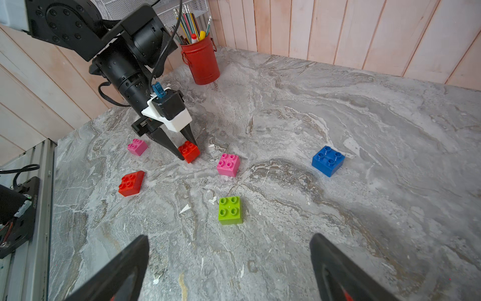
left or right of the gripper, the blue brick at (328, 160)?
right
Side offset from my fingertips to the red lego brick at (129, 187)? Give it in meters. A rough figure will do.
0.20 m to the left
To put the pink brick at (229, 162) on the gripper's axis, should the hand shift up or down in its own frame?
down
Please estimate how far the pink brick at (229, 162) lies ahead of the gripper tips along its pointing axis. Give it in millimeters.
approx. 196 mm
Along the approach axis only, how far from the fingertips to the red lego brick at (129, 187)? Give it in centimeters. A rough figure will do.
approx. 20 cm
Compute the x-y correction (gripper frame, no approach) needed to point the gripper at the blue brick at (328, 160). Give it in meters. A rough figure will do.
0.14 m to the right and 0.04 m down
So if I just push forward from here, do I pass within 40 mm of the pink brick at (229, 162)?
no
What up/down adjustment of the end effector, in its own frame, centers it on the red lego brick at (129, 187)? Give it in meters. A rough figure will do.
0.12 m down
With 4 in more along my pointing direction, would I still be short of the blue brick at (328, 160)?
yes
